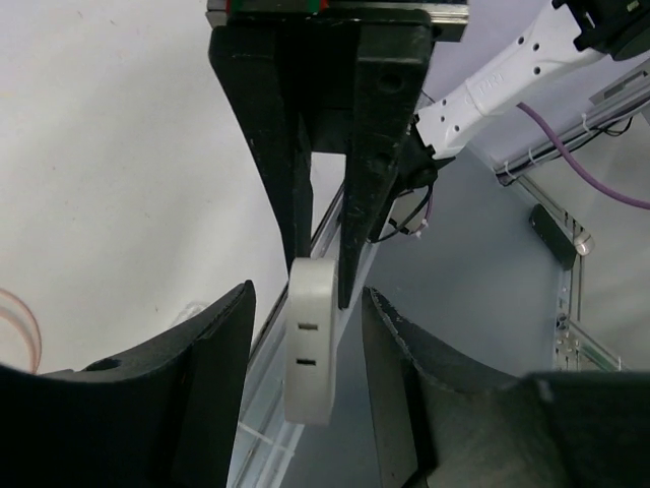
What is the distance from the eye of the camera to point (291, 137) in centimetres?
14.5

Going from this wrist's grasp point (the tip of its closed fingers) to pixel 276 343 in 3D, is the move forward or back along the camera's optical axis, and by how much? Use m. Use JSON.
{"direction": "forward", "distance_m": 0.325}

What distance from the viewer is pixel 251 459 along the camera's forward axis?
0.417m

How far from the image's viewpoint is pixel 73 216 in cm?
41.2

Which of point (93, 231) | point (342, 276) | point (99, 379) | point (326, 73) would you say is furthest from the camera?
point (93, 231)

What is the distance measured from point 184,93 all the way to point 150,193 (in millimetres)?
160

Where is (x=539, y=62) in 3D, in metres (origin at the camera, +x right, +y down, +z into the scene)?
(0.212, -0.181, 0.386)

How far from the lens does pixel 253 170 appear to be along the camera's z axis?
542mm

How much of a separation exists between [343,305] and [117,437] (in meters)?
0.139

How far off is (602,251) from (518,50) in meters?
0.782

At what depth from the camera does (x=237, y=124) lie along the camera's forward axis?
1.818 feet

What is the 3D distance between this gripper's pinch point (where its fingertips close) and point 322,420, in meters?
0.046

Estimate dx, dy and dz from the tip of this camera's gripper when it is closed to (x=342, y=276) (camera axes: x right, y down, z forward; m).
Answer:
(0.014, -0.005, 0.028)

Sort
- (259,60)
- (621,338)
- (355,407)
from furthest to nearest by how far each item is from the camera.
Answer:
(621,338) > (355,407) > (259,60)

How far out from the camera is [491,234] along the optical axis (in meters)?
0.762

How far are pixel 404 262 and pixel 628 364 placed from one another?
58.0 centimetres

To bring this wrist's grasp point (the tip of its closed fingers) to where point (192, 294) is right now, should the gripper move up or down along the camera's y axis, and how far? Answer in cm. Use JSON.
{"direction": "down", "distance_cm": 3.6}

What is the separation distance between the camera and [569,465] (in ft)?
0.099

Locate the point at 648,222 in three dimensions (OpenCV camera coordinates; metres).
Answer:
(0.716, -0.054, 0.866)

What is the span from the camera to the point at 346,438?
1.572 ft

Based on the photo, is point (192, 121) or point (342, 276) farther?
point (192, 121)

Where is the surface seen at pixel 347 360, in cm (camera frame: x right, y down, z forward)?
(3.2, 14.8, 51.6)

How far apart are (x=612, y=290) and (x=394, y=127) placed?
46.13 inches

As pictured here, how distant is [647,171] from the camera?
76.2cm

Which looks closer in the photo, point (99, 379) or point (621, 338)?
point (99, 379)

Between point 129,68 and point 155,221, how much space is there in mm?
210

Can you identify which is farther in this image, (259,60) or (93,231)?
(93,231)
